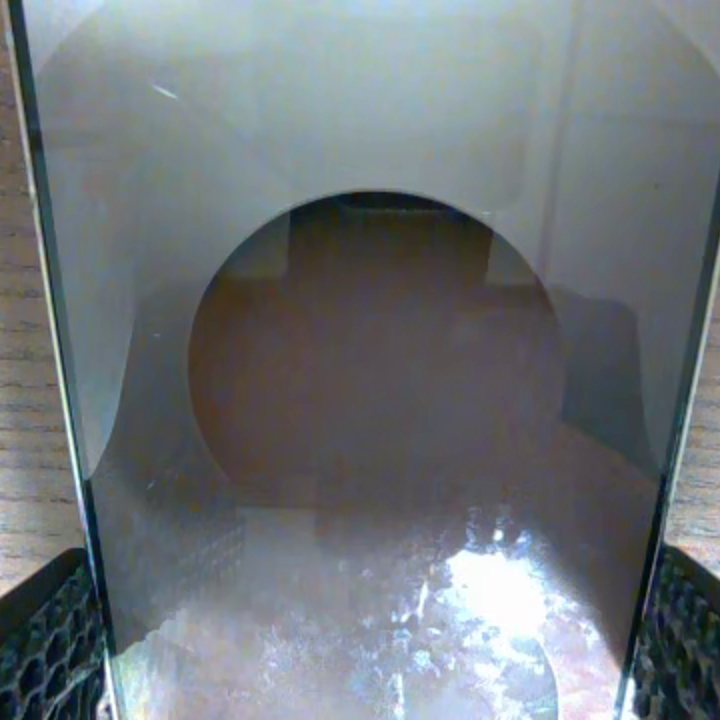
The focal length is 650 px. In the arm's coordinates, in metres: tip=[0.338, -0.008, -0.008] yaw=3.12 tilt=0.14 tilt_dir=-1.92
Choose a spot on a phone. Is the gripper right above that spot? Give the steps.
Phone: pixel (381, 197)
Spot straight below the gripper: (369, 590)
Error right in the picture ≈ 0.001 m
Error up in the picture ≈ 0.057 m
Picture right, in the arm's axes = (cos(yaw), sin(yaw)) = (cos(3.12), sin(3.12)) = (-1.000, 0.022)
Picture up, in the arm's axes = (-sin(yaw), cos(yaw)) = (-0.022, -1.000)
Move = error right × picture right + error up × picture up = 0.001 × (-1.000, 0.022) + 0.057 × (-0.022, -1.000) = (-0.002, -0.057) m
New position = tip + move = (0.338, -0.008) + (-0.002, -0.057) = (0.336, -0.065) m
Distance to move = √((-0.002)² + (-0.057)²) = 0.057 m
Lined up (within 0.02 m)? 0.057 ≥ 0.02, so no
